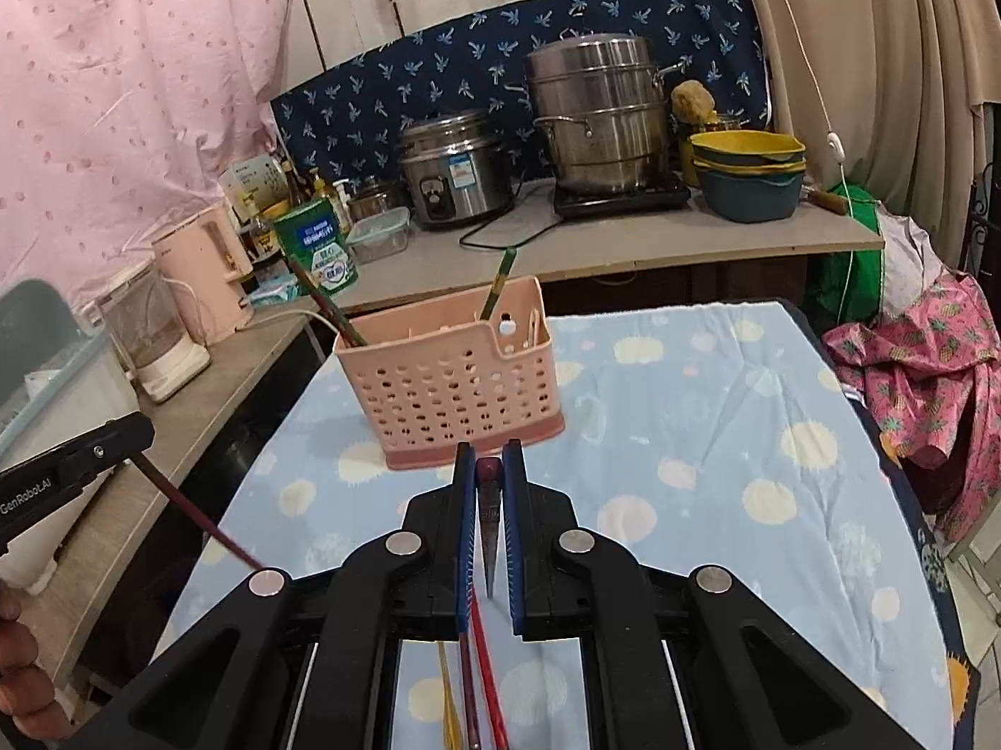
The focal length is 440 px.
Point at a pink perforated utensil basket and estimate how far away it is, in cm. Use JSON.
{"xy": [451, 383], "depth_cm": 38.5}
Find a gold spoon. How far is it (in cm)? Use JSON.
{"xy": [448, 716], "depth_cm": 21.9}
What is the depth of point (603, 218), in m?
0.85
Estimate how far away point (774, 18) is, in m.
0.67
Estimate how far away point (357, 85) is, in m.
1.09
